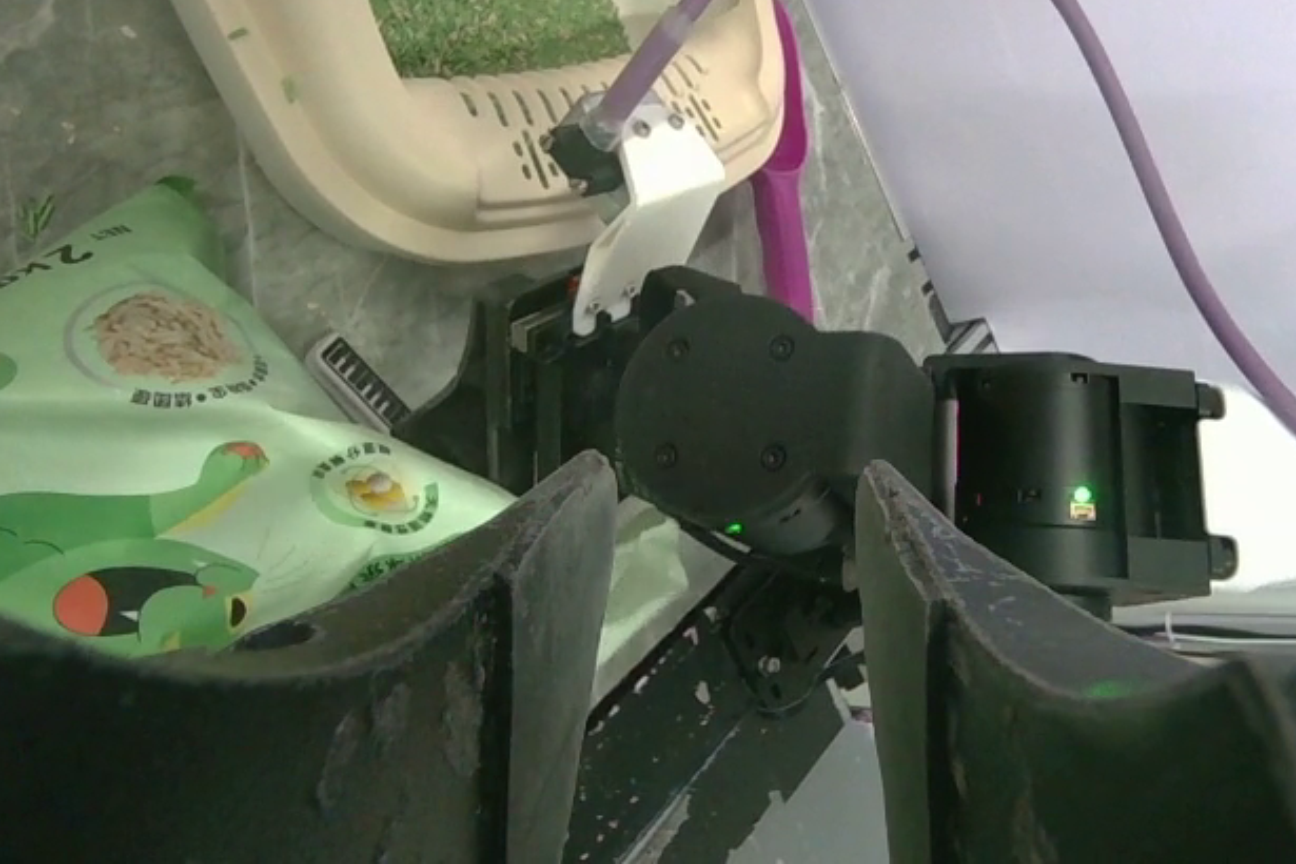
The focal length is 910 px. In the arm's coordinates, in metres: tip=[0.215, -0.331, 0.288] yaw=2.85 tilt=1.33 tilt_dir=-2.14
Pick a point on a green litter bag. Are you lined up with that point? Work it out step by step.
Green litter bag: pixel (140, 494)
Going straight down, the gripper lands at: (289, 552)
Error right in the picture ≈ -0.044 m
Error up in the picture ≈ 0.012 m
Picture right, in the arm's axes = (cos(yaw), sin(yaw)) = (cos(2.85), sin(2.85)) = (-0.958, 0.287)
Picture up, in the arm's axes = (-sin(yaw), cos(yaw)) = (-0.287, -0.958)
Move = error right * picture right + error up * picture up = -0.044 * (-0.958, 0.287) + 0.012 * (-0.287, -0.958) = (0.039, -0.024) m
Goal = tip + move = (0.215, -0.331) + (0.039, -0.024) = (0.254, -0.355) m
Length of the move = sqrt(0.039^2 + (-0.024)^2) = 0.046 m
Lined up (within 0.02 m)? 0.046 >= 0.02, so no
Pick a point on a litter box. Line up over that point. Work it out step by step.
Litter box: pixel (405, 159)
Going straight down, the gripper lands at: (289, 552)
Error right in the picture ≈ 0.010 m
Error up in the picture ≈ 0.134 m
Picture right, in the arm's axes = (cos(yaw), sin(yaw)) = (cos(2.85), sin(2.85)) = (-0.958, 0.287)
Picture up, in the arm's axes = (-sin(yaw), cos(yaw)) = (-0.287, -0.958)
Move = error right * picture right + error up * picture up = 0.010 * (-0.958, 0.287) + 0.134 * (-0.287, -0.958) = (-0.048, -0.126) m
Goal = tip + move = (0.215, -0.331) + (-0.048, -0.126) = (0.167, -0.457) m
Length of the move = sqrt((-0.048)^2 + (-0.126)^2) = 0.135 m
Lined up already (within 0.02 m)? 0.135 >= 0.02, so no
